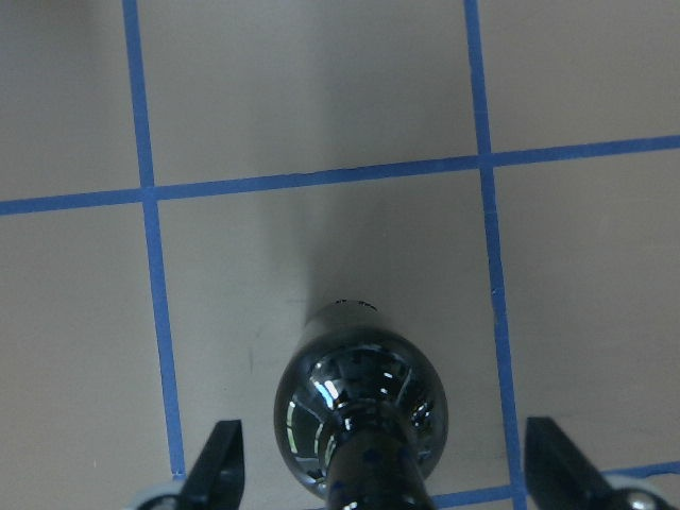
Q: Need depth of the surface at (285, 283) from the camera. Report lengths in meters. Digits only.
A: 0.351
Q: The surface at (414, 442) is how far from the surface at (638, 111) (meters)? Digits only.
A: 0.315
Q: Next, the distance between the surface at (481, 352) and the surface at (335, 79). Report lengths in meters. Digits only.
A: 0.223
